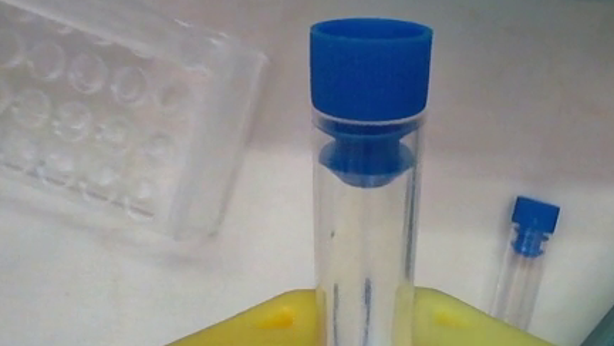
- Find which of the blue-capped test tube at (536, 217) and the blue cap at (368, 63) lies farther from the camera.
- The blue-capped test tube.
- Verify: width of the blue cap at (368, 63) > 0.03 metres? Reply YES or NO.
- NO.
